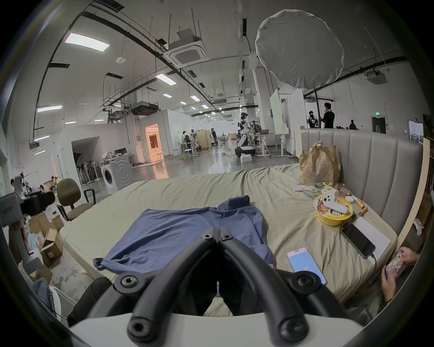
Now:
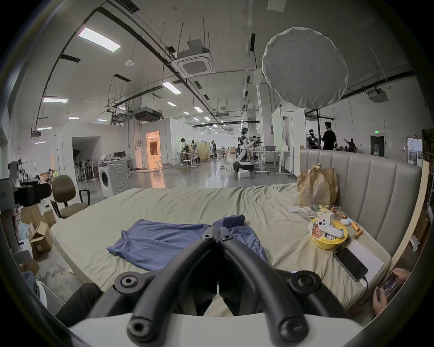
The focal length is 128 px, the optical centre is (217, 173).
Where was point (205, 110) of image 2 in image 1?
[202, 98]
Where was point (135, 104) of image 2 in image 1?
[130, 99]
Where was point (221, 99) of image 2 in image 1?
[217, 86]
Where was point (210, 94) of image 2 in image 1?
[206, 82]
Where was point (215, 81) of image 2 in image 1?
[209, 68]
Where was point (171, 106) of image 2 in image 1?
[167, 98]
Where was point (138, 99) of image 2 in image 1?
[133, 94]
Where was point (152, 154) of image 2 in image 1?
[152, 147]
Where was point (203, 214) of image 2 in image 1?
[208, 198]
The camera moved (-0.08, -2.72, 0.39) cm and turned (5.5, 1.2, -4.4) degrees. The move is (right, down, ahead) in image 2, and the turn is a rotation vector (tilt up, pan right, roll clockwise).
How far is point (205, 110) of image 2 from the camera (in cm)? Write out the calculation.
In image 1: (202, 98)
Lens distortion: too large to triangulate
Depth by eye ≈ 766.7 cm
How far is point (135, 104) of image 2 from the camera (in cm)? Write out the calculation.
In image 1: (130, 99)
Lens distortion: too large to triangulate
Depth by eye ≈ 613.5 cm
